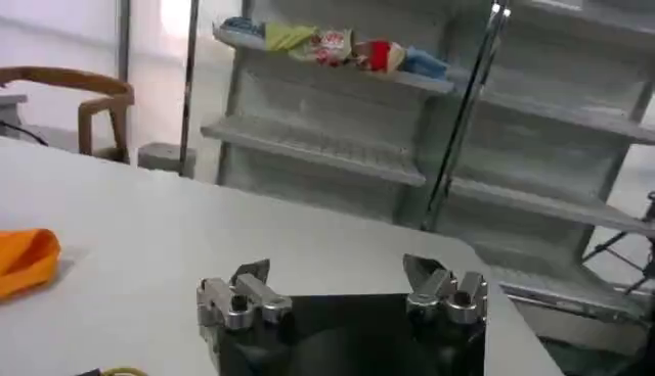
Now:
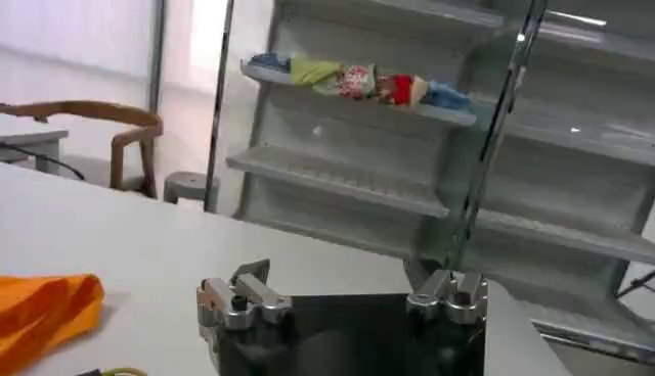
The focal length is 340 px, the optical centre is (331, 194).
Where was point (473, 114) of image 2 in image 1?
[450, 82]
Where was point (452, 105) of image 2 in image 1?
[429, 72]
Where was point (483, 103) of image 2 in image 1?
[460, 71]
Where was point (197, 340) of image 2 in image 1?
[157, 292]
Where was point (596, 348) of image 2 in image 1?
[562, 308]
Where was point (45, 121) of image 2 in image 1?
[4, 87]
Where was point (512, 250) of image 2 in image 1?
[485, 218]
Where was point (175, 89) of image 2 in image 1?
[146, 57]
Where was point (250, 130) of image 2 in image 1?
[225, 98]
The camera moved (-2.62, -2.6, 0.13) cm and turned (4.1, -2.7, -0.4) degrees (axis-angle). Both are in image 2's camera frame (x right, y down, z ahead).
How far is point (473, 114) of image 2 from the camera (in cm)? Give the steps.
Match in image 1: (450, 82)
Lens distortion: small
Without the rotation = (450, 82) rotated by (-4.1, 2.7, 0.4) degrees = (466, 108)
Parallax in x = 466 − 473 = -7 px, too small to triangulate
Depth by eye ≈ 123.3 cm
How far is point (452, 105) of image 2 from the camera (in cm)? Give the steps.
Match in image 1: (429, 72)
Lens distortion: small
Without the rotation = (429, 72) rotated by (-4.1, 2.7, 0.4) degrees = (445, 98)
Parallax in x = 445 − 452 = -7 px, too small to triangulate
Depth by eye ≈ 124.6 cm
